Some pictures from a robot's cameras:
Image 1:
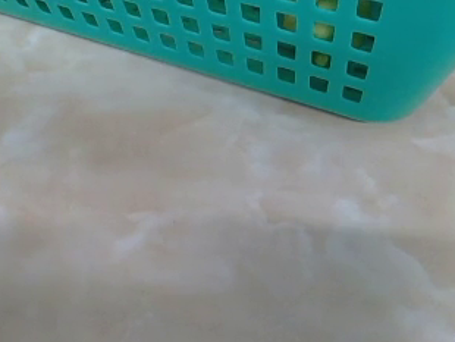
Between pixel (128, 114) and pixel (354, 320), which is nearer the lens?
That's pixel (354, 320).
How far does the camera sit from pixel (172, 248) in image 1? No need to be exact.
Somewhere near 174 mm.
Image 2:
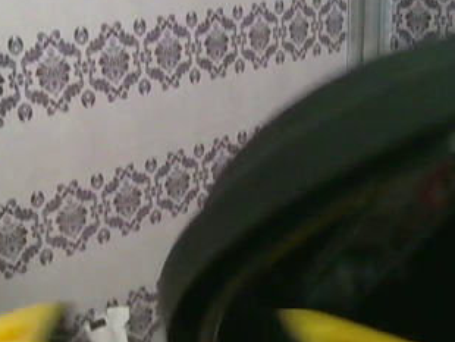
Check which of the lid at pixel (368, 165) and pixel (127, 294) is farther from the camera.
Farther: pixel (127, 294)
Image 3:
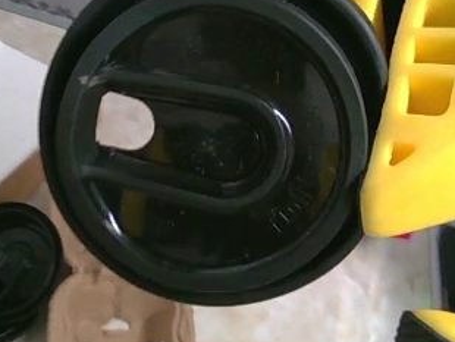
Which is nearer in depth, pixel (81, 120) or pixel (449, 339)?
Pixel (449, 339) is nearer the lens.
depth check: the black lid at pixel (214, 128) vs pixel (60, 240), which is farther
The farther one is pixel (60, 240).
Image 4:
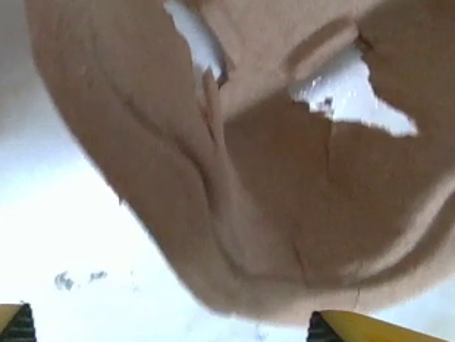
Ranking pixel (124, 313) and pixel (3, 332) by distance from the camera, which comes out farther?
I think pixel (124, 313).
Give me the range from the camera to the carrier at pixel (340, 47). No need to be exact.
The carrier at pixel (340, 47) sits about 139 mm away.
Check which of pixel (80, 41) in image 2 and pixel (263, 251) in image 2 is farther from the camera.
Looks like pixel (80, 41) in image 2.
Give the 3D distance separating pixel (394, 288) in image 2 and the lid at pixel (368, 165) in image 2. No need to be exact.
It's about 58 mm.
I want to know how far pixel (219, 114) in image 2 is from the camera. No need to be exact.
606 mm from the camera.
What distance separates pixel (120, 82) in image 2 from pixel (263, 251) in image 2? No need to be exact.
Close to 463 mm.
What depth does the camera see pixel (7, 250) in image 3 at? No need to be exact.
440 mm.
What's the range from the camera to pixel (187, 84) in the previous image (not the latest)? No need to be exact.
Approximately 129 mm.
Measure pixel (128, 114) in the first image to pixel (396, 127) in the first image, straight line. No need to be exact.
Approximately 92 mm.
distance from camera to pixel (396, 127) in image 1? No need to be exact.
I'd say 201 mm.
